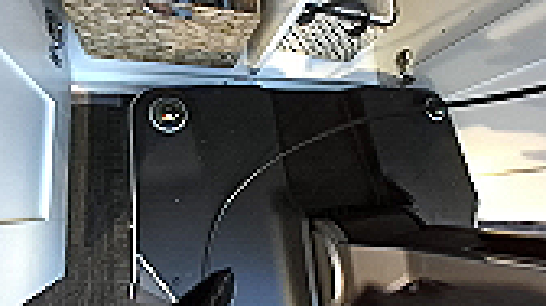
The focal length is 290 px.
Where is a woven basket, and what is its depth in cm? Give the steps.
Pixel: (125, 34)
Endpoints: (77, 26), (246, 40)
Size in pixels = √((246 − 77)² + (40 − 26)²) = 170 px
Real size ≈ 28.5 cm
Distance from the camera = focal length × real size ÷ size in pixels = 290 × 28.5 ÷ 170 = 48.6 cm
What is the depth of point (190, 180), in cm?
41.7
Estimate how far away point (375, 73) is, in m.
0.846
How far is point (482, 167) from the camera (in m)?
0.632
